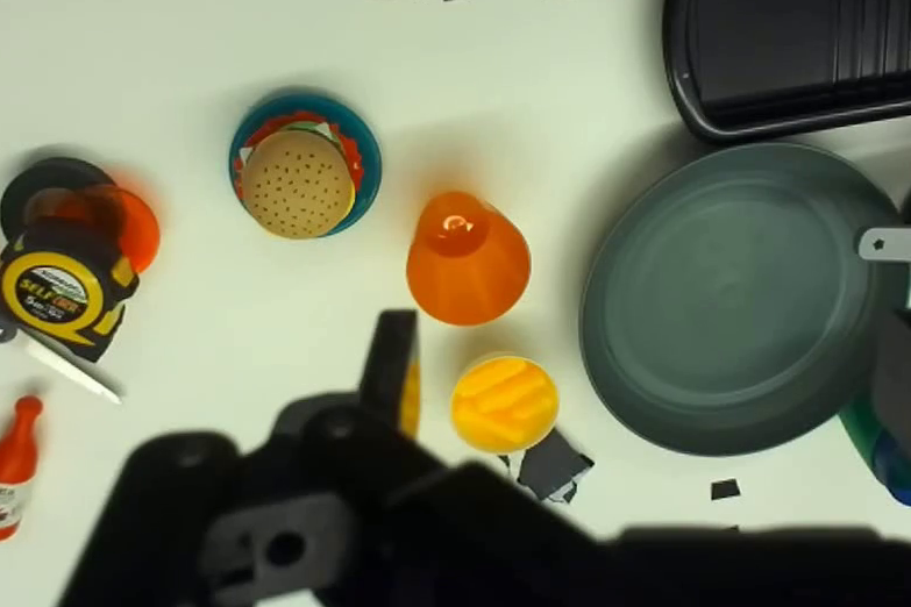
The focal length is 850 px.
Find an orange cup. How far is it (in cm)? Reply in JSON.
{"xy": [470, 259], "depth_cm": 57.5}
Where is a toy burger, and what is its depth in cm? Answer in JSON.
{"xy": [300, 180], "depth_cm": 51.5}
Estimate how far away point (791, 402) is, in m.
0.68
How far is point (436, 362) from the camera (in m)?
0.64
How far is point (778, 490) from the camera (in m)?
0.73
